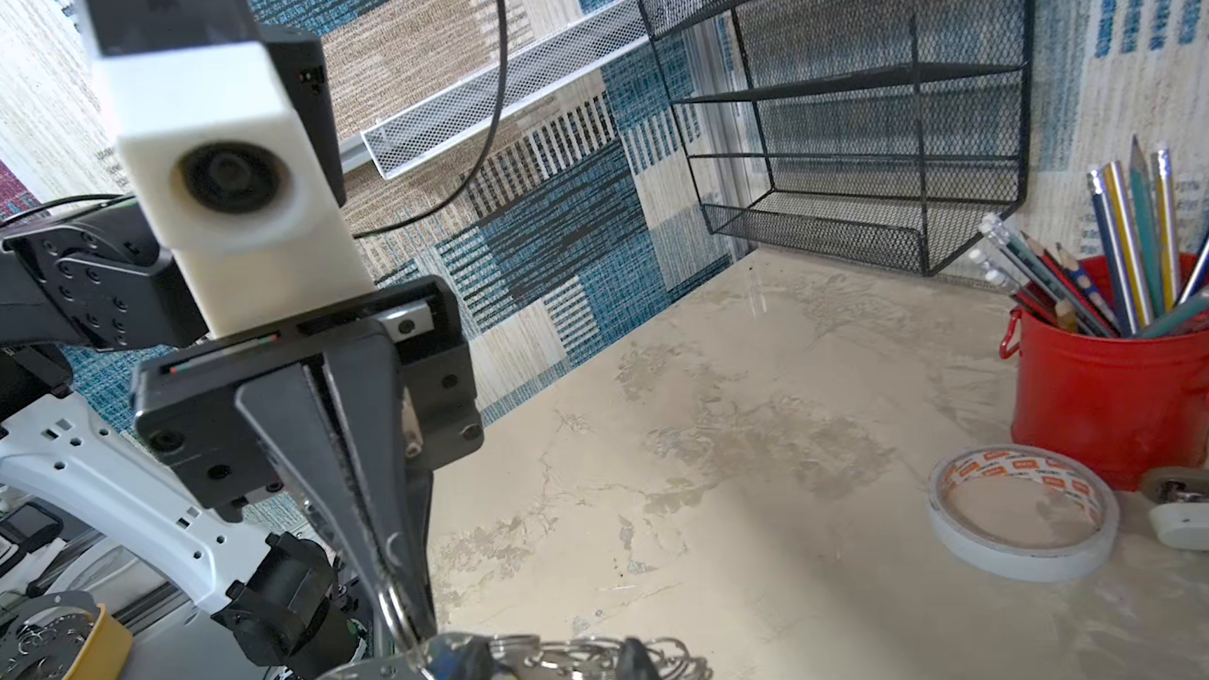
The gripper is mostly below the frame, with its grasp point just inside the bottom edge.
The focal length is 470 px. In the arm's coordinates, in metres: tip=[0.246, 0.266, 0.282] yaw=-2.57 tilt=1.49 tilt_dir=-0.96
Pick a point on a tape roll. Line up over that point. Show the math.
Tape roll: at (994, 461)
Spot straight below the gripper: below the image
Offset right in the image: about 0.247 m
Offset up in the image: about 0.214 m
Image right, in the arm's axes = (cos(yaw), sin(yaw)) = (cos(-2.57), sin(-2.57)) = (-0.841, -0.541)
Image up, in the arm's axes = (-sin(yaw), cos(yaw)) = (0.541, -0.841)
Move = offset right * image right + offset up * image up = 0.247 * (-0.841, -0.541) + 0.214 * (0.541, -0.841) = (-0.092, -0.314) m
New position = tip + move = (0.246, 0.266) + (-0.092, -0.314) = (0.154, -0.048) m
Distance to move = sqrt((-0.092)^2 + (-0.314)^2) = 0.327 m
Lined up before the move (within 0.02 m)? 0.327 >= 0.02, so no
